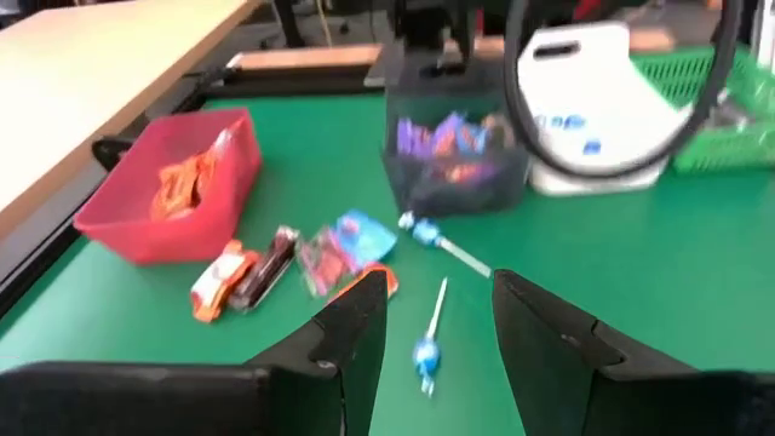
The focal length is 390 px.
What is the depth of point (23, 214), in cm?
48.3
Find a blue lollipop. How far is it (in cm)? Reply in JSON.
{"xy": [426, 356], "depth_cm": 27.7}
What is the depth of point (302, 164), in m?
0.481
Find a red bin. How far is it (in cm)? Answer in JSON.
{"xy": [189, 237], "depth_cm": 36.3}
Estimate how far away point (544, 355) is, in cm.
7.3
